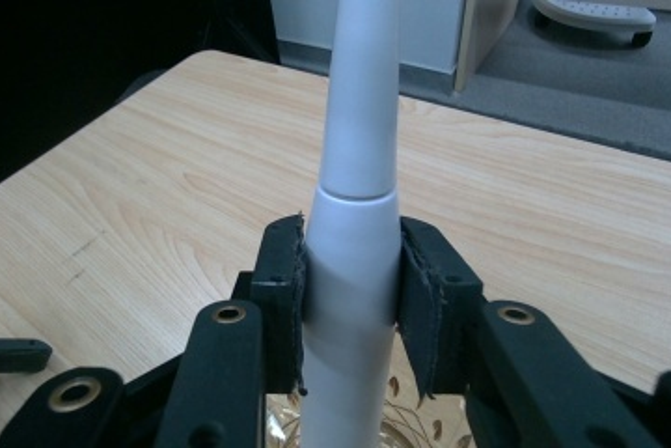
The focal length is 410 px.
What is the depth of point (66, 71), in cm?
121.3
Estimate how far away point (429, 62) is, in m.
1.352
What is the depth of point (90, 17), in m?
1.215
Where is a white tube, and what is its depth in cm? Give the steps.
Position in the image: (353, 239)
Edge pixels: (310, 222), (398, 225)
Size in pixels = √((398 - 310)² + (225 - 222)²) = 88 px
Actual size ≈ 1.9 cm
Distance from the camera = focal length × actual size / size in pixels = 410 × 1.9 / 88 = 8.9 cm
